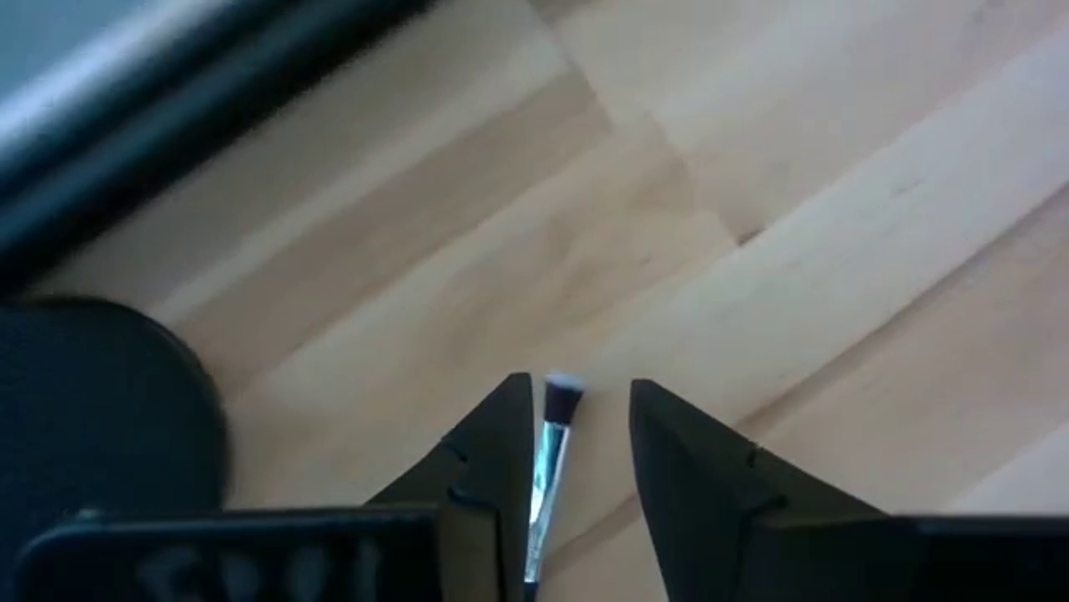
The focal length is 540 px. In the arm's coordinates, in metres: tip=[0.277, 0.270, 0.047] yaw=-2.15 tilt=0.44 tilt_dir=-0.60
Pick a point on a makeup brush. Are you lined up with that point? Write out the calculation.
Makeup brush: pixel (555, 438)
Where the gripper would land: (578, 391)
Error right in the image ~ -0.006 m
Error up in the image ~ -0.012 m
Image right, in the arm's axes = (cos(yaw), sin(yaw)) = (cos(-2.15), sin(-2.15)) = (-0.547, -0.837)
Image up, in the arm's axes = (-sin(yaw), cos(yaw)) = (0.837, -0.547)
Move = error right * image right + error up * image up = -0.006 * (-0.547, -0.837) + (-0.012) * (0.837, -0.547) = (-0.007, 0.012) m
Goal = tip + move = (0.277, 0.270) + (-0.007, 0.012) = (0.270, 0.282) m
Length of the move = sqrt((-0.007)**2 + 0.012**2) = 0.014 m
Lined up (within 0.02 m)? 0.014 < 0.02, so yes
